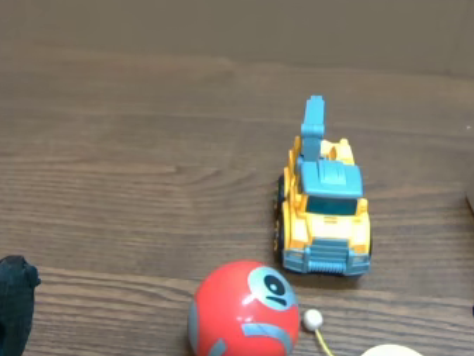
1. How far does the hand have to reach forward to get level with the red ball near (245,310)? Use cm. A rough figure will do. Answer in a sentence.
It's 9 cm.
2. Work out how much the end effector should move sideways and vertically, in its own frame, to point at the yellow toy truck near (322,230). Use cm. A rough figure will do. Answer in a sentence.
You'd move 4 cm right and 12 cm down.
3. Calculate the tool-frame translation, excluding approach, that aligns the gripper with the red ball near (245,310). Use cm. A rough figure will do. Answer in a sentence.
Shift 1 cm left and 11 cm down.
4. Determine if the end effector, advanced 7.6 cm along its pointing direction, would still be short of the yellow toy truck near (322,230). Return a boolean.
True
